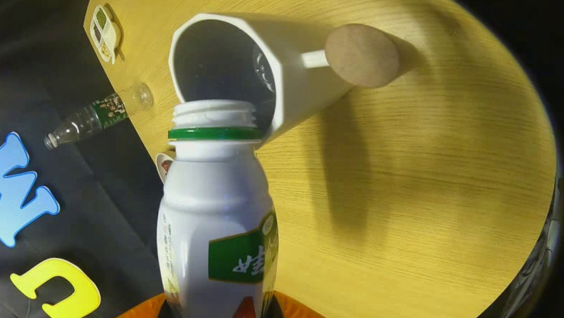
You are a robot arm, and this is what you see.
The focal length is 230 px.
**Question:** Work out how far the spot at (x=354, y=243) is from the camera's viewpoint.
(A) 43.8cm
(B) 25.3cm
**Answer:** (B)

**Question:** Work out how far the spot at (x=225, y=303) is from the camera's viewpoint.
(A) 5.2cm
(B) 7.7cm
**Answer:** (B)

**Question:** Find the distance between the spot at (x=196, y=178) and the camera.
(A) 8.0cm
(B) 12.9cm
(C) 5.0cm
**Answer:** (A)

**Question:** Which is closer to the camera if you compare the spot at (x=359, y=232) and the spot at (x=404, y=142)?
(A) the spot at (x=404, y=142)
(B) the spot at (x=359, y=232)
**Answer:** (A)

